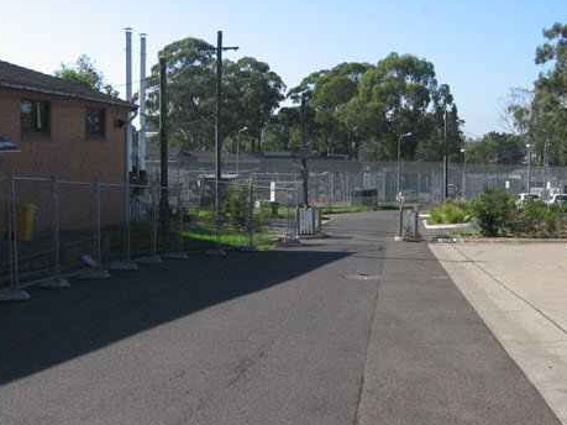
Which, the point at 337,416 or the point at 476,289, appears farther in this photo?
the point at 476,289

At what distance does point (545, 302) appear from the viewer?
1198 cm

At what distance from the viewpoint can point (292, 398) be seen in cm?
625

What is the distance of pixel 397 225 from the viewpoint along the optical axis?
123ft

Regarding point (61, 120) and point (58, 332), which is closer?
point (58, 332)

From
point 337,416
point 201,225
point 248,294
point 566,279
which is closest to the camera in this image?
point 337,416

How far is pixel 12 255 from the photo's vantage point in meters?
13.1

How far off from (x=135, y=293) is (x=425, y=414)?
25.1ft

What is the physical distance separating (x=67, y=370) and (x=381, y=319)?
15.5 feet

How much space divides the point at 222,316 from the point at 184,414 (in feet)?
14.6

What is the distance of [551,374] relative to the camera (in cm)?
719

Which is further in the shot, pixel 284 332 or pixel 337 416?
pixel 284 332

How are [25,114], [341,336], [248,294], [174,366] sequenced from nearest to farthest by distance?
[174,366]
[341,336]
[248,294]
[25,114]

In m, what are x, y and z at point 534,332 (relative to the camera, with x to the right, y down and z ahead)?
(3.42, 1.65, 9.44)

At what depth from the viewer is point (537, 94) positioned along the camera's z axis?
74.2 meters

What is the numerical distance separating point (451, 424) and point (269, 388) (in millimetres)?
1742

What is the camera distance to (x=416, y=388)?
6632 millimetres

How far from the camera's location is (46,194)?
2033 centimetres

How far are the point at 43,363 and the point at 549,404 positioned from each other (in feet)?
16.4

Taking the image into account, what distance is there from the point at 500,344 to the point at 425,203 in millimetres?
58693

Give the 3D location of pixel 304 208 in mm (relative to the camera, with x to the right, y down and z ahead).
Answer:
(965, -200, 31861)

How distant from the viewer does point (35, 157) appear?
65.9 ft

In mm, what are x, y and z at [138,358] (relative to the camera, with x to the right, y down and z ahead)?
(-1533, 1559, 7710)
